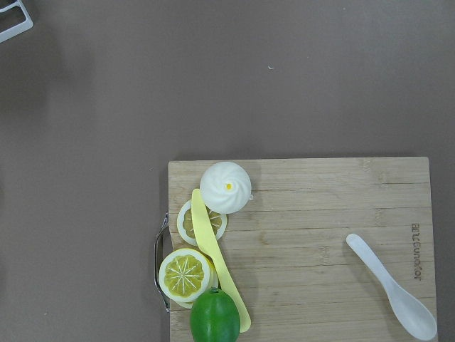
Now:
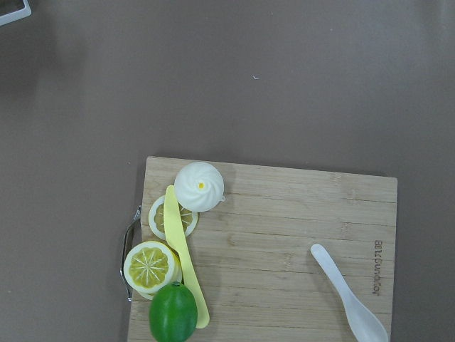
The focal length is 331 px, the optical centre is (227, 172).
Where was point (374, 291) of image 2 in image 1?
[415, 276]
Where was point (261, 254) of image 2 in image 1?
[296, 250]
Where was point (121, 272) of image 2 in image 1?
[156, 283]
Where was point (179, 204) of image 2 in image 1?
[207, 207]
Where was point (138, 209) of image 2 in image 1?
[166, 216]
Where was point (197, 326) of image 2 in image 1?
[241, 331]
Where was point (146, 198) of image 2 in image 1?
[172, 204]
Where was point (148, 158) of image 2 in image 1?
[169, 163]
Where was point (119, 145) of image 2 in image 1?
[138, 153]
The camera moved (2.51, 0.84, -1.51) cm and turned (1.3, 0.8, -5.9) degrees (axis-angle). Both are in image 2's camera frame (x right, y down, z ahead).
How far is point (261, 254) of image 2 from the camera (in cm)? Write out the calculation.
Match in image 1: (296, 250)
Lens distortion: small
Corrected for the turn = (296, 250) rotated by (-1.3, -0.8, 5.9) degrees = (283, 264)
Shift in x = 283 - 261 = 22 px
Pixels from centre = 283 - 227 = 56 px
Depth = (focal length * move right - pixels from centre * move ahead) / shift = (331 * 2.51 - 56 * (-1.51)) / 22 = (830.81 - (-84.56)) / 22 = 915.37 / 22 = 41.6 cm
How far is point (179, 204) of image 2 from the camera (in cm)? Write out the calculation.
Match in image 1: (207, 207)
Lens distortion: small
Corrected for the turn = (207, 207) rotated by (-1.3, -0.8, 5.9) degrees = (198, 212)
Shift in x = 198 - 179 = 19 px
Pixels from centre = 198 - 227 = -29 px
Depth = (focal length * move right - pixels from centre * move ahead) / shift = (331 * 2.51 - (-29) * (-1.51)) / 19 = (830.81 - 43.79) / 19 = 787.02 / 19 = 41.4 cm
